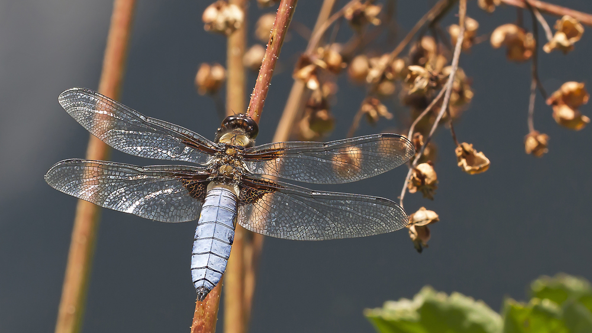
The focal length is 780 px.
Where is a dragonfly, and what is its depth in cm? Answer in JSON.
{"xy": [228, 179], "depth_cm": 14.6}
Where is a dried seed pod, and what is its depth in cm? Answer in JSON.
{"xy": [514, 41], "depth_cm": 16.3}
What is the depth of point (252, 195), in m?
0.147
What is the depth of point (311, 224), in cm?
14.7
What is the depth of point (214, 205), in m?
0.141
